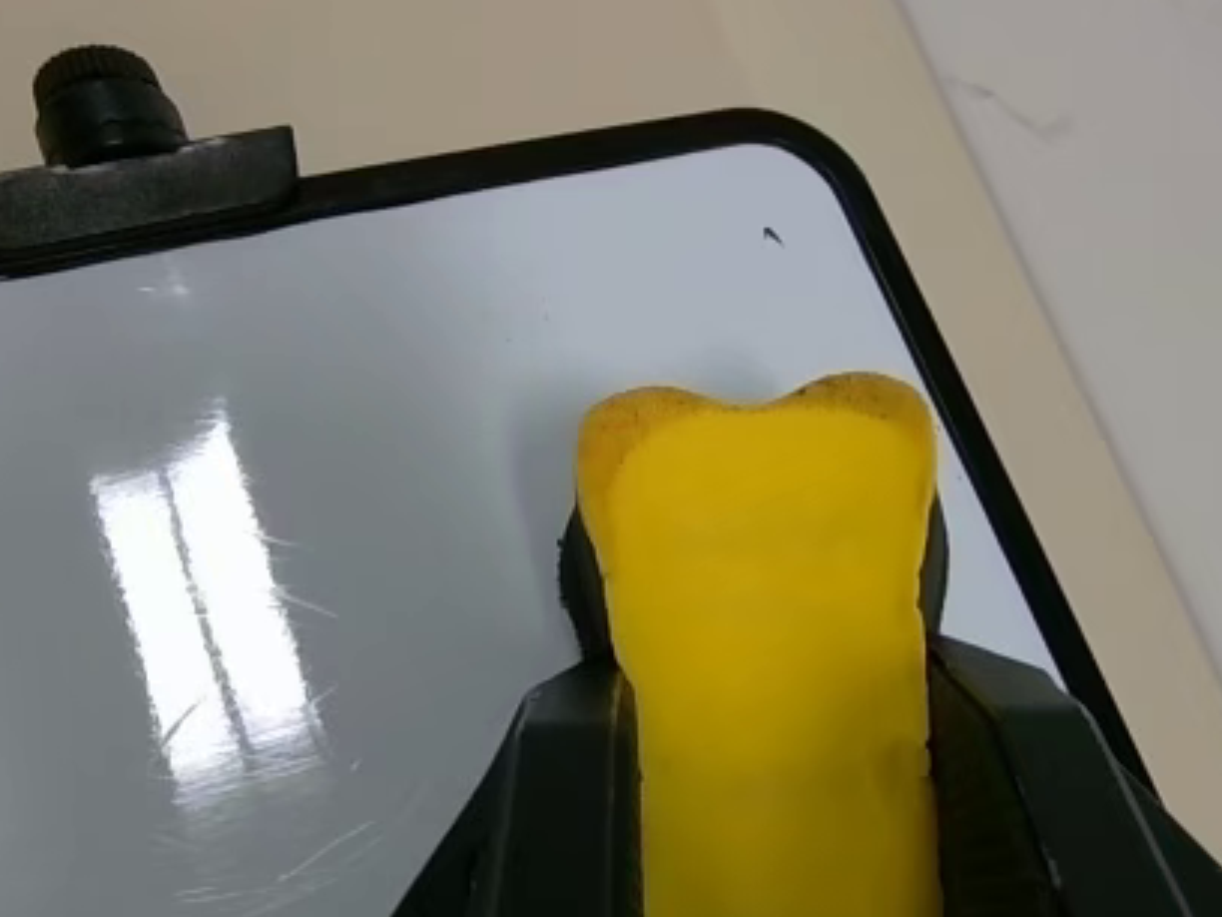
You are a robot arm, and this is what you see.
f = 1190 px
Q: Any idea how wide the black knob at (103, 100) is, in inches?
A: 0.4 inches
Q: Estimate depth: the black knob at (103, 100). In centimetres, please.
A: 10.3 centimetres
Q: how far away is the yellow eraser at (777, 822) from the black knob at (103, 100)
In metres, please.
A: 0.085 metres
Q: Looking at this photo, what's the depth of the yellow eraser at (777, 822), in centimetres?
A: 8.9 centimetres
